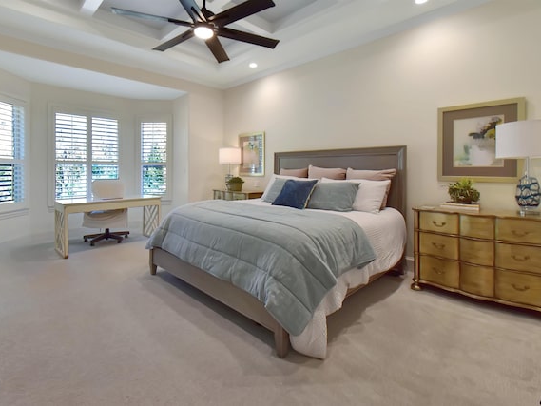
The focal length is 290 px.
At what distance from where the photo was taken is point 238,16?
257cm

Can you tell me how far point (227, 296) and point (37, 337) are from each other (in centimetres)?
133

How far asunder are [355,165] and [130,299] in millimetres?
3031

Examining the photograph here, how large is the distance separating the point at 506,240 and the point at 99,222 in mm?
5148

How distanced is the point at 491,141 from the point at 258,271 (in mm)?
2659

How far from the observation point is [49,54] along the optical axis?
155 inches

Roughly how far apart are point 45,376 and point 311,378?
1504 mm

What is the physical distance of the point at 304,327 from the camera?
5.78ft

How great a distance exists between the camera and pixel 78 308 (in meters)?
2.46

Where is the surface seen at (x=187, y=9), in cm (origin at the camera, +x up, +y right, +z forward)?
(168, -72, 252)

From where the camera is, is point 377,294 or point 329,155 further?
point 329,155

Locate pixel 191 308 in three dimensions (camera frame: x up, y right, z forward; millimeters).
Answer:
(-914, -685, 2515)

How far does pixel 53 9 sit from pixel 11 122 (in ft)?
7.32

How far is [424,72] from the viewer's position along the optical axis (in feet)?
10.9

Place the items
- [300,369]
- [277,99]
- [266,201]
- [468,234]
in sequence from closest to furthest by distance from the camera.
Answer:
[300,369]
[468,234]
[266,201]
[277,99]

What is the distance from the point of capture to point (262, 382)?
1622mm

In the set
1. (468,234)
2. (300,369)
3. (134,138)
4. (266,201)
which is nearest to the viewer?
(300,369)

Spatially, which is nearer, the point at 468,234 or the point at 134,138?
the point at 468,234

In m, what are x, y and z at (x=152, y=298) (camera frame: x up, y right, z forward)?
(-0.89, -1.10, 2.70)

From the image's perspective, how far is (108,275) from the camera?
328 centimetres

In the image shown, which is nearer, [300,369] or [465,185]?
[300,369]

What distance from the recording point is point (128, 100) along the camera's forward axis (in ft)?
19.8

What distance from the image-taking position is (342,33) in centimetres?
370
